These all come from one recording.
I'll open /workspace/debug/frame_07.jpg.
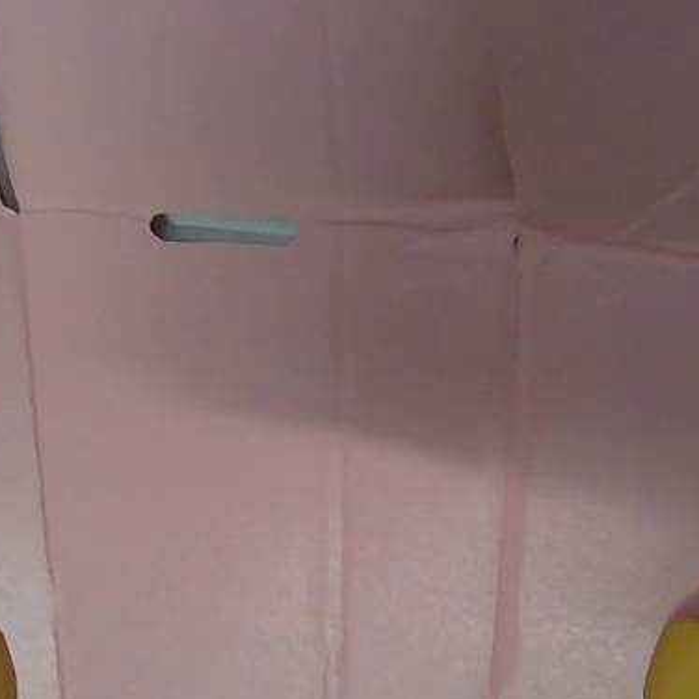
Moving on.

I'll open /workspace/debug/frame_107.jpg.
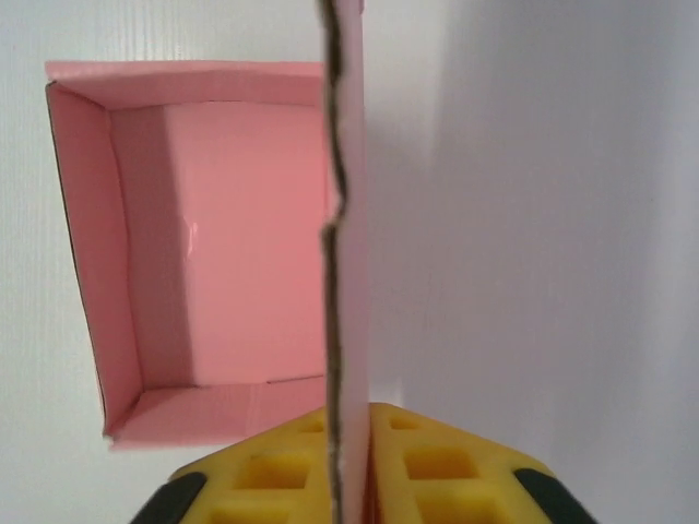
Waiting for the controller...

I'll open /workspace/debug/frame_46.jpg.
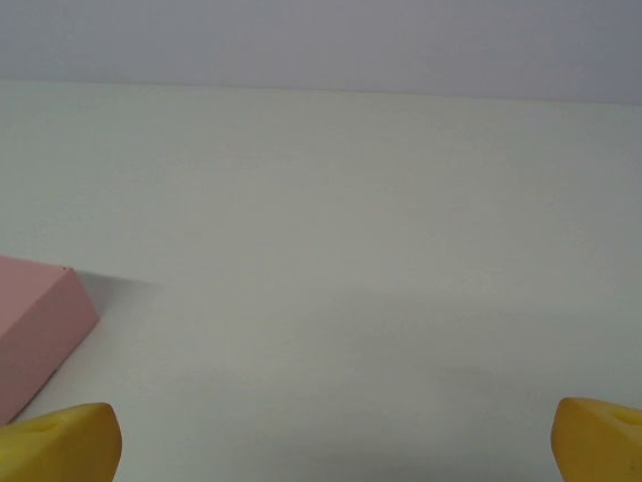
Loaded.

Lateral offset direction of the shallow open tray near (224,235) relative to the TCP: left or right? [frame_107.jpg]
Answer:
left
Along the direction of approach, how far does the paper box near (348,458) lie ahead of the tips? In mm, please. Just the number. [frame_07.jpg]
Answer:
24
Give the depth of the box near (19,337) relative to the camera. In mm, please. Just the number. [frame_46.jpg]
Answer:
202
